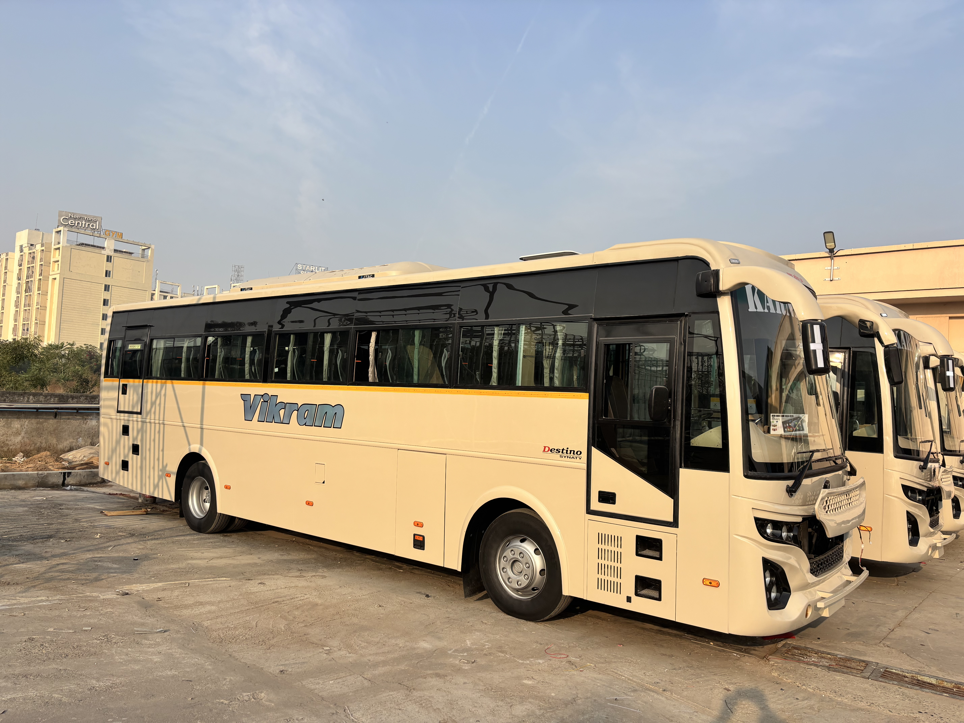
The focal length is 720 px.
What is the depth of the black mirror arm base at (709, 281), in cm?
554.3
